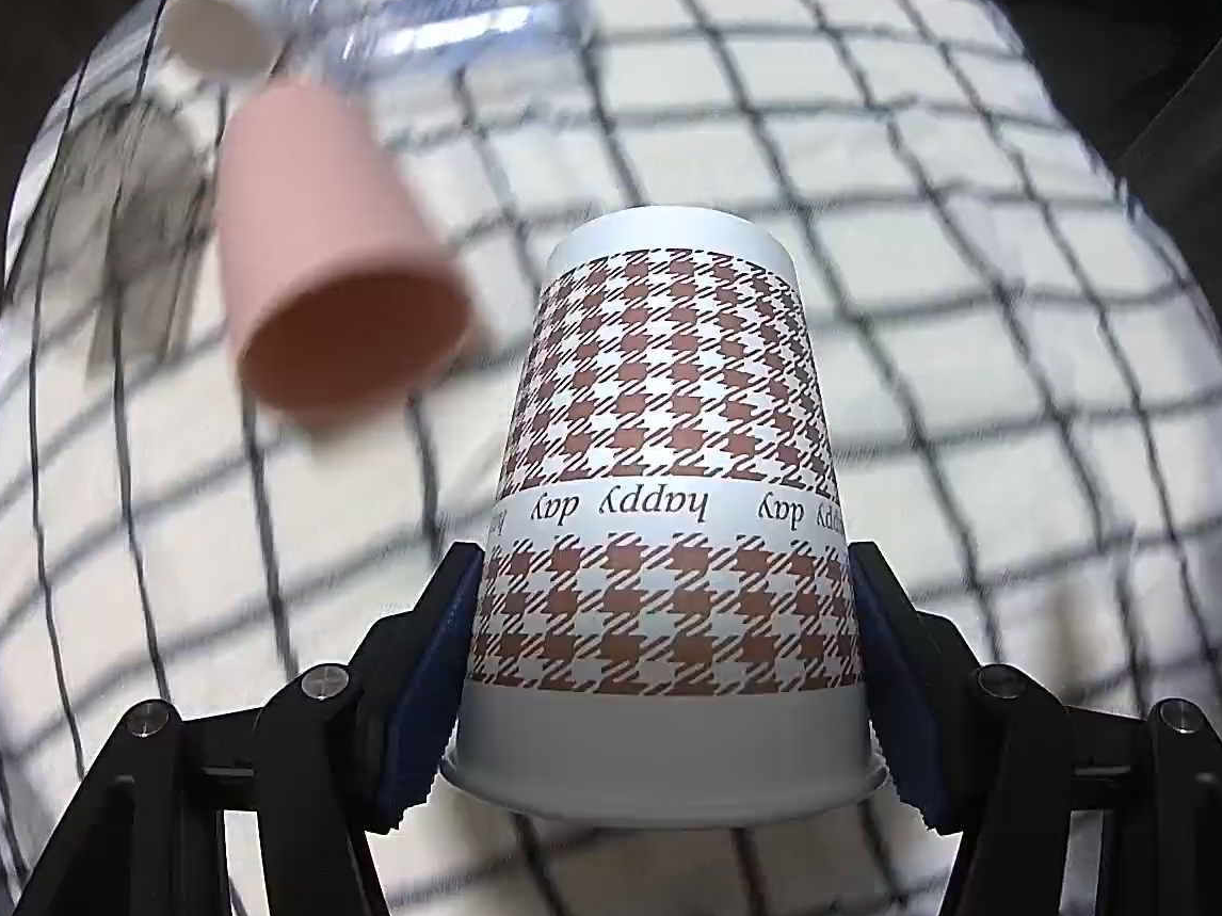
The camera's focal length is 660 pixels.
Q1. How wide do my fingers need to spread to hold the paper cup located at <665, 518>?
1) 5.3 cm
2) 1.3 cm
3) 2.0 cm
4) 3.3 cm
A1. 1) 5.3 cm

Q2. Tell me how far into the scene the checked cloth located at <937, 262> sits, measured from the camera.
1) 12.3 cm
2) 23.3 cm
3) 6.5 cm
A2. 2) 23.3 cm

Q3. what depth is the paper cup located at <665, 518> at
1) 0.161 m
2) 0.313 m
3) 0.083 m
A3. 3) 0.083 m

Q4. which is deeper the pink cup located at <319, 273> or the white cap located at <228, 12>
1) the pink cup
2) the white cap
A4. 2) the white cap

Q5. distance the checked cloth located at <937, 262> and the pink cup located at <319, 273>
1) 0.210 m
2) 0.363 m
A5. 1) 0.210 m

